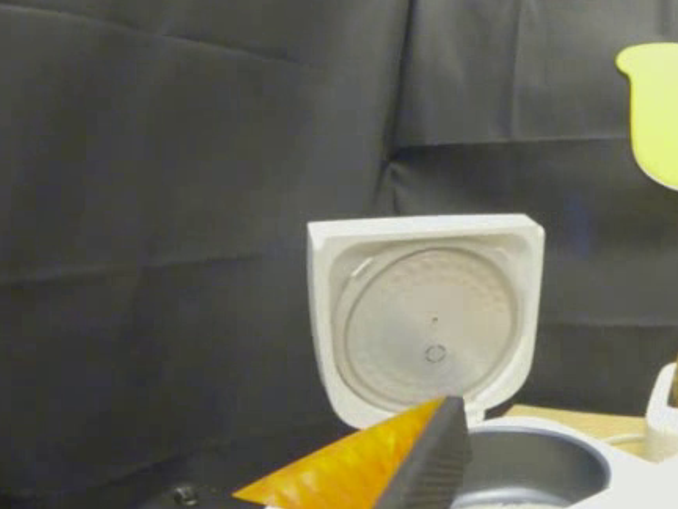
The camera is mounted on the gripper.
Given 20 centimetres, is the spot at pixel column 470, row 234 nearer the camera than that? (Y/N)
N
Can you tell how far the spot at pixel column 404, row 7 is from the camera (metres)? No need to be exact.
approximately 1.17 metres
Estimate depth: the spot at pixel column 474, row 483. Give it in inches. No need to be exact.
approximately 22 inches
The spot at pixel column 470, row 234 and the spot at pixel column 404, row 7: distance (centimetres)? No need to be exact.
approximately 98 centimetres
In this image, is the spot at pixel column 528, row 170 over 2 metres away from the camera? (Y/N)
N
